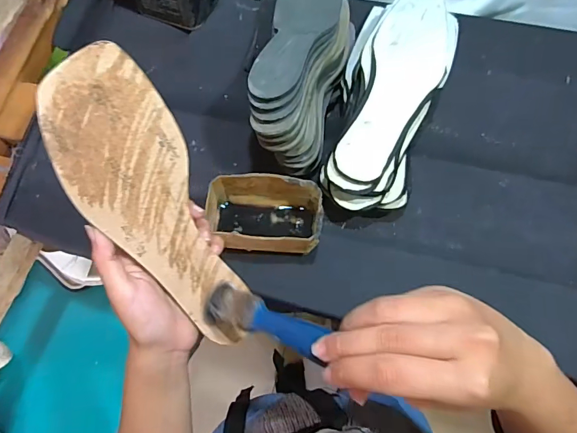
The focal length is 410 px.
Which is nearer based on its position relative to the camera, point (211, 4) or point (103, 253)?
point (103, 253)

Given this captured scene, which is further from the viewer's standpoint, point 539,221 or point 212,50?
point 212,50

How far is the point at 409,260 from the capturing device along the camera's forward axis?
0.496m

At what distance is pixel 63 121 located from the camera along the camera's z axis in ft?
0.819

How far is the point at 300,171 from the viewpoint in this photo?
1.664ft

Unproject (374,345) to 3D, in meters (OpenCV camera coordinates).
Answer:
(0.044, 0.067, 0.217)

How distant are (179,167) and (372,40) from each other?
328 mm

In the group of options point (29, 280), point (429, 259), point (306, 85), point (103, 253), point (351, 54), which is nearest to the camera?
point (103, 253)

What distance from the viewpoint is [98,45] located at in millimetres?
251

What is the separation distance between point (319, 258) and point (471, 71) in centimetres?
34.1

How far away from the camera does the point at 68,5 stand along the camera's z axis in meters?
0.604

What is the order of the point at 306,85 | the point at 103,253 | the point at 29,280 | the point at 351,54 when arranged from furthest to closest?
1. the point at 29,280
2. the point at 351,54
3. the point at 306,85
4. the point at 103,253

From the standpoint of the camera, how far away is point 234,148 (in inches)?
21.01

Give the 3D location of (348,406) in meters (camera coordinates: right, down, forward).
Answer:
(0.065, 0.210, 0.459)

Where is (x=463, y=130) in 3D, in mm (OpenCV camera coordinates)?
(236, -116, 568)

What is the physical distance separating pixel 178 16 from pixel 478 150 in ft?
1.490

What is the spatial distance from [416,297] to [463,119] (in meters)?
0.416

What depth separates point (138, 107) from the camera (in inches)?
10.75

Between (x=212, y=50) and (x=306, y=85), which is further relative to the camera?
(x=212, y=50)

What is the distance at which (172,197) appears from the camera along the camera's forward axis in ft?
0.982

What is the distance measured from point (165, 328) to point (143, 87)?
173mm

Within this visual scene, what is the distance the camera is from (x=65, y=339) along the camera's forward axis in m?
0.746

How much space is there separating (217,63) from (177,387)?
1.485ft
